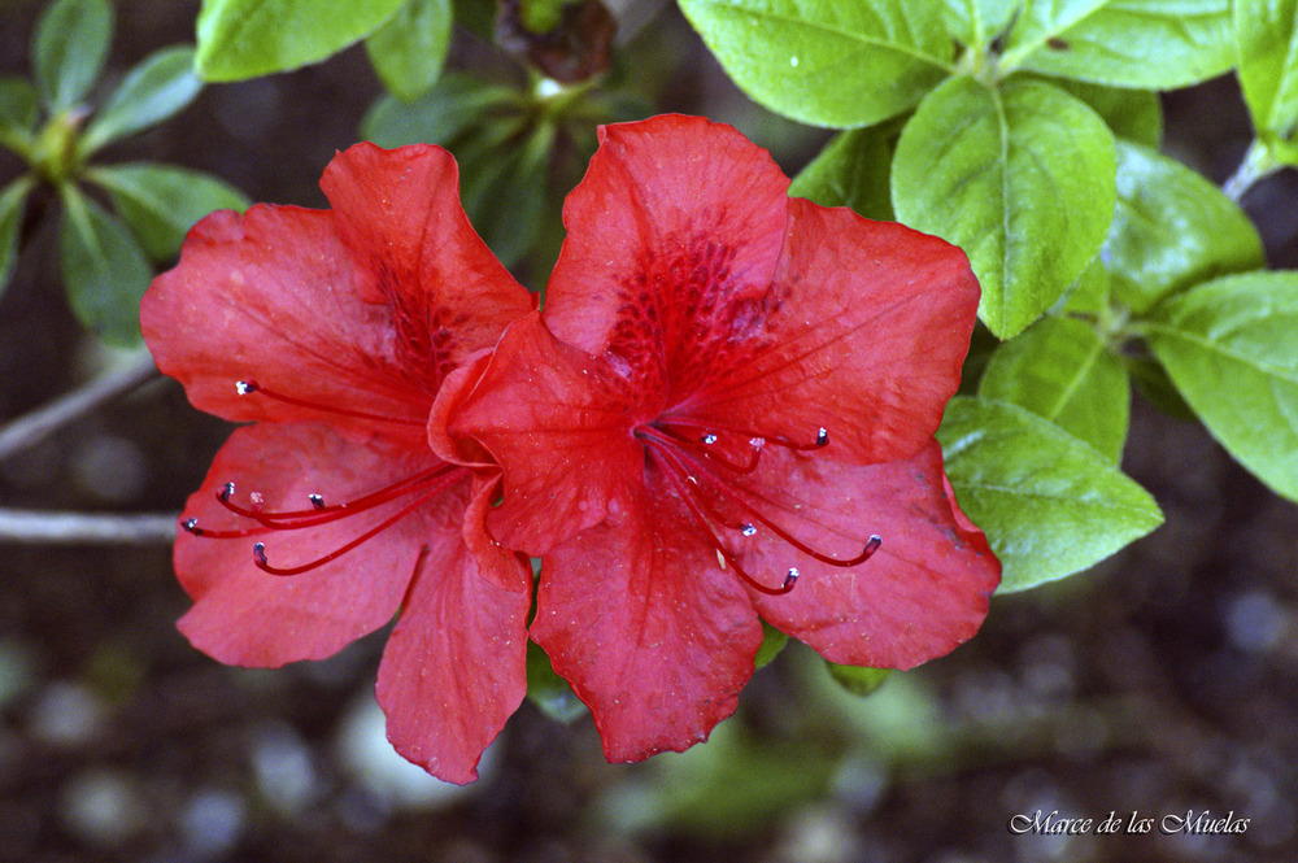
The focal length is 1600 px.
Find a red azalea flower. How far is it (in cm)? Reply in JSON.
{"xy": [727, 434], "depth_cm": 18.4}
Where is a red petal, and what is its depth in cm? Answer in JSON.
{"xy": [458, 652], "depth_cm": 17.6}
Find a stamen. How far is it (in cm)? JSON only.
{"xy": [343, 548], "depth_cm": 18.0}
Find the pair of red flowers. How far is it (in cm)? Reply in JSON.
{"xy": [570, 441], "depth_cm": 16.9}
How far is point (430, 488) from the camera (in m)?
0.183
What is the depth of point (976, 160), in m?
0.185
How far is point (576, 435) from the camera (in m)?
0.170
